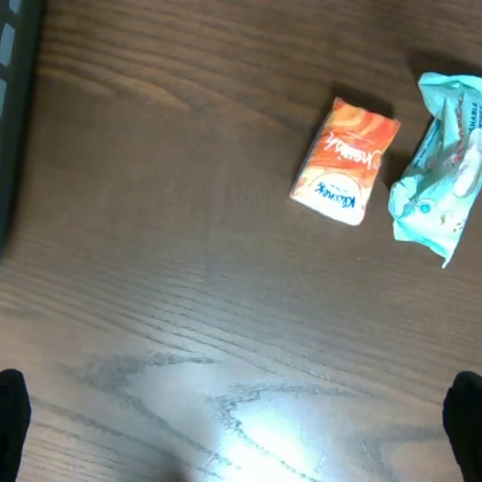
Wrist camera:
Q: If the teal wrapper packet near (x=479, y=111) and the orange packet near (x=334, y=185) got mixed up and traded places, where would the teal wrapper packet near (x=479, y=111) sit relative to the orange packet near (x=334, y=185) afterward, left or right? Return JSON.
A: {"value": "left"}
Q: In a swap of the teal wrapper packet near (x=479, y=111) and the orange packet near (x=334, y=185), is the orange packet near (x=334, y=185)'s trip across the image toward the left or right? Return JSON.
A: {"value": "right"}
